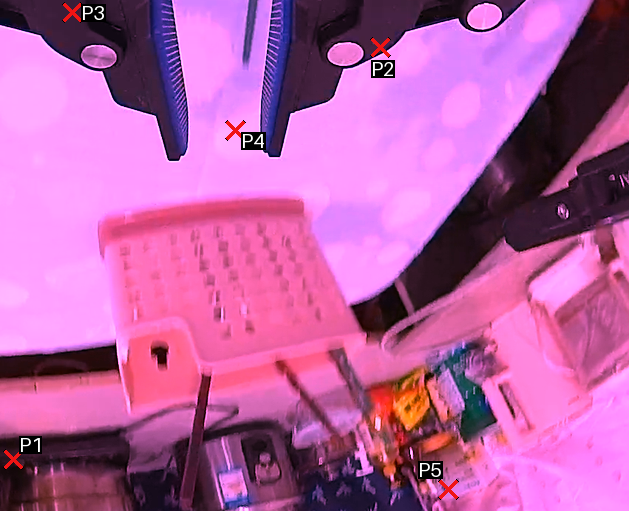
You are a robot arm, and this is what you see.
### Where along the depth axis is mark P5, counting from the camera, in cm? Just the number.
118.1

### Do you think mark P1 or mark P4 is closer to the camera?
mark P4

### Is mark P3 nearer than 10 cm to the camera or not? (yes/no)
yes

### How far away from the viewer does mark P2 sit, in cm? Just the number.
7.7

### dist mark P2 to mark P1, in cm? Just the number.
80.9

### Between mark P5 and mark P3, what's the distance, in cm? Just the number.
140.5

